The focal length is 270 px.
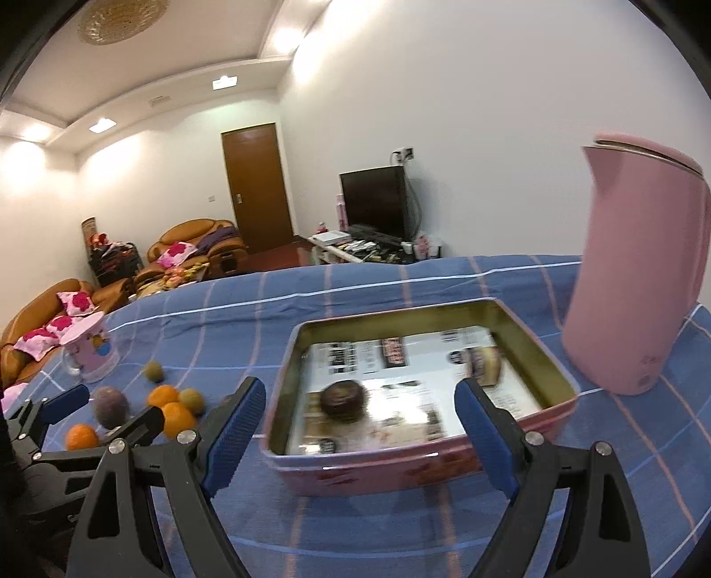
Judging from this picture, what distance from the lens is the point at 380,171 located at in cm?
151.8

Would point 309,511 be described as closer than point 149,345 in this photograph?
Yes

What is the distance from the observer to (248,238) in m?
4.051

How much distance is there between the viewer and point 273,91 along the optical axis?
330.9cm

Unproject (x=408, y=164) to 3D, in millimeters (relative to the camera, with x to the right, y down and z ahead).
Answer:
(307, -867, 1496)

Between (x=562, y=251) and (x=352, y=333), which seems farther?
(x=562, y=251)

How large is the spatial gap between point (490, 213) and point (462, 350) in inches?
43.01

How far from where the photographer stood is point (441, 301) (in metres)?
0.293

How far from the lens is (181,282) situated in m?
1.736

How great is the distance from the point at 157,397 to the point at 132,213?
4.517 m

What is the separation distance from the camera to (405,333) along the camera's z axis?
27.5 cm

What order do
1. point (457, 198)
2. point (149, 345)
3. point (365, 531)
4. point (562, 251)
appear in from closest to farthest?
point (365, 531)
point (149, 345)
point (562, 251)
point (457, 198)

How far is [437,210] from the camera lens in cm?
142.2

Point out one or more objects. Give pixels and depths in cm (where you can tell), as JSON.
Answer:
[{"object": "tin", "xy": [400, 471], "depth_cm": 13.3}, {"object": "dark brown fruit", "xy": [342, 400], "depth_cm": 19.2}, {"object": "tall pink kettle", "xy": [636, 276]}]

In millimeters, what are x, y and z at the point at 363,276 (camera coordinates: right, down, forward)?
(6, -35, 321)

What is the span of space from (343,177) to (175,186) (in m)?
3.045

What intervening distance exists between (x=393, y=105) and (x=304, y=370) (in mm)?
1776

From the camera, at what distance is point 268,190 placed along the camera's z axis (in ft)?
12.976
